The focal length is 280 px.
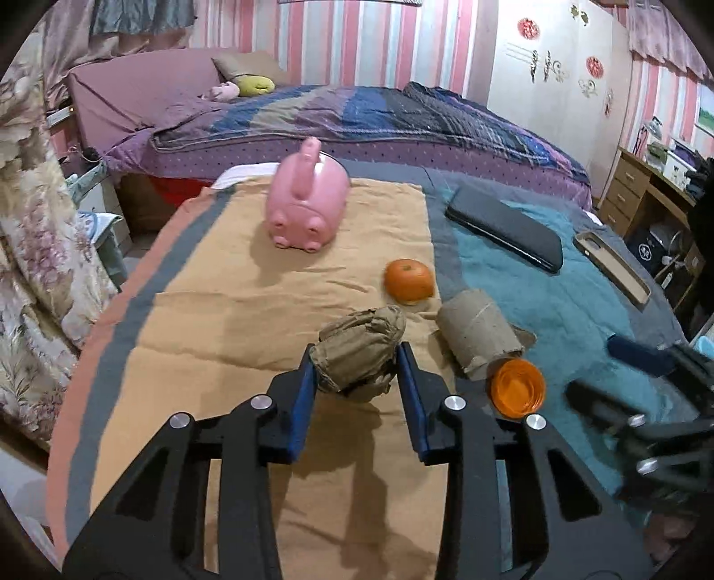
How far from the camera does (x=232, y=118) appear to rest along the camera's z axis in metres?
0.795

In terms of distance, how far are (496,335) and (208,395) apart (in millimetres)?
179

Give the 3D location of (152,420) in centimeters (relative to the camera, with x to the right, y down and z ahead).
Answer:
(-12.6, 8.4, 11.9)

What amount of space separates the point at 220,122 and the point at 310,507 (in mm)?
1080

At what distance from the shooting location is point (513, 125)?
1069mm

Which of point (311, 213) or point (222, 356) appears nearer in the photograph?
point (222, 356)

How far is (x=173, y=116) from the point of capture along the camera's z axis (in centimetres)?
81.6

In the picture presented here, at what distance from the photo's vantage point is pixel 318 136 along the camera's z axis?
2.427 ft

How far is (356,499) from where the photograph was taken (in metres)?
0.104

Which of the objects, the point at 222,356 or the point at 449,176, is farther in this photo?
the point at 449,176

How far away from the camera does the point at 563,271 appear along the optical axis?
0.841 feet

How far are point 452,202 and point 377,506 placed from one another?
29.6cm

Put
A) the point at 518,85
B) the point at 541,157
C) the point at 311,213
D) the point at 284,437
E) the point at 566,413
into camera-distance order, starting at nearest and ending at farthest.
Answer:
the point at 284,437
the point at 566,413
the point at 311,213
the point at 541,157
the point at 518,85

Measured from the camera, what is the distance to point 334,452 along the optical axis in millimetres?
124

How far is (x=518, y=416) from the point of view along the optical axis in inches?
5.48

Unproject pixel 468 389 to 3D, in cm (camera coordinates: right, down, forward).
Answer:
(7.2, 6.8, 15.8)

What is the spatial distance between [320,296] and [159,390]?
0.136 meters
